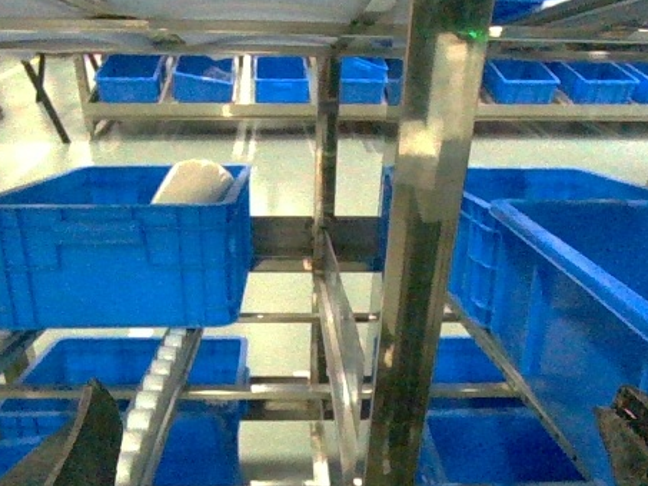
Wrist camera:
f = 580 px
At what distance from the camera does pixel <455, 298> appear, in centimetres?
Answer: 83.4 centimetres
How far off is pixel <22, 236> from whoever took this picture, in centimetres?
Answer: 69.8 centimetres
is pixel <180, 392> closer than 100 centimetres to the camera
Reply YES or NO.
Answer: YES
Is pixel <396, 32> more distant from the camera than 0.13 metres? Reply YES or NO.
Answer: YES
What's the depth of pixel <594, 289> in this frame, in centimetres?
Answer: 43.6 centimetres
